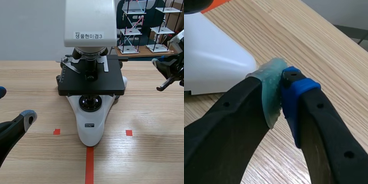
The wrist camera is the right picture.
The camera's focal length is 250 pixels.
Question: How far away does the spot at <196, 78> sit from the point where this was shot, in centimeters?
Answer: Around 24.0 centimeters

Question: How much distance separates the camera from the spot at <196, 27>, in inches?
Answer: Around 9.7 inches

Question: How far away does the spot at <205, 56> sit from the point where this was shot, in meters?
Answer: Around 0.238 meters

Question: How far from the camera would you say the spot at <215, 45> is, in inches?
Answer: Around 9.7 inches

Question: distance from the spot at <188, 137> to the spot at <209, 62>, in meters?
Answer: Around 0.173 meters

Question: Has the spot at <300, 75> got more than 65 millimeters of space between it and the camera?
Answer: Yes

